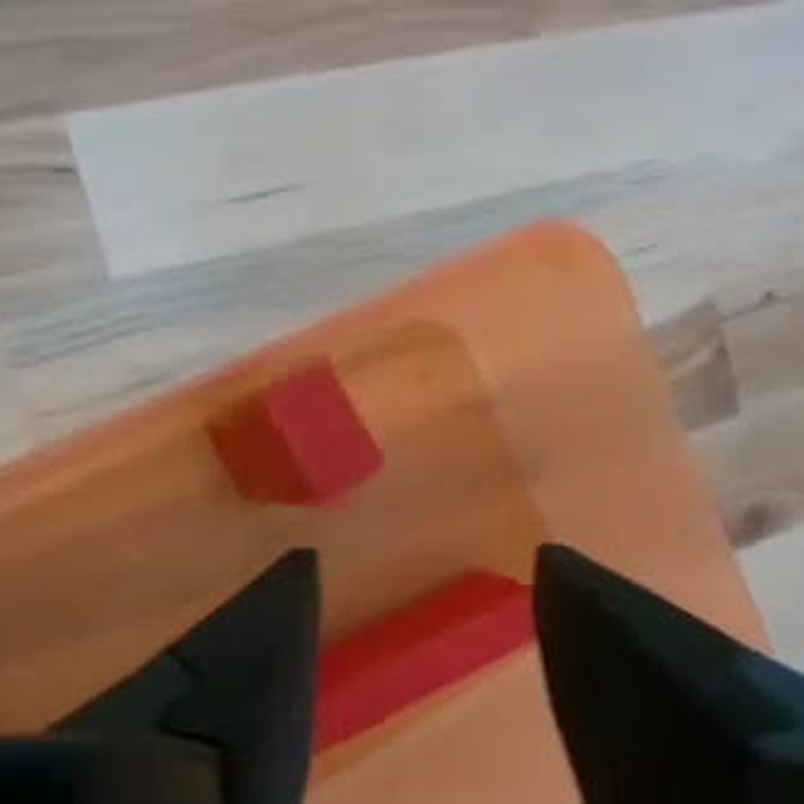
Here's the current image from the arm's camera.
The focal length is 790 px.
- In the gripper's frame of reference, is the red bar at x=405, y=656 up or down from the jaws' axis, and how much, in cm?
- 6 centimetres down
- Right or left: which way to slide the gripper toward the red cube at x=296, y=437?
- left
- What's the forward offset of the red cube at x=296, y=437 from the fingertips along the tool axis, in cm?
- 7 centimetres
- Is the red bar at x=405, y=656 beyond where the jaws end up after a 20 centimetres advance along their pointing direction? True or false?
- false
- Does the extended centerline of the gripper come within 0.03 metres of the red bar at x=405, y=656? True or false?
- false
